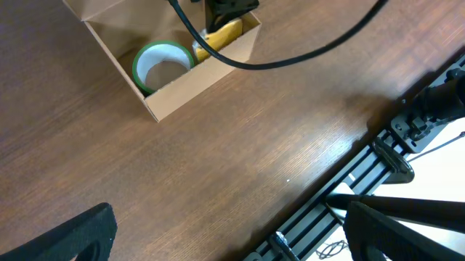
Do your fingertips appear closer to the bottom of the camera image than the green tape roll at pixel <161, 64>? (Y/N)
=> Y
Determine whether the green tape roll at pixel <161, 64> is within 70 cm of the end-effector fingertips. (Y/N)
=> Y
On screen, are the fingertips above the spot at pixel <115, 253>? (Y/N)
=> Y
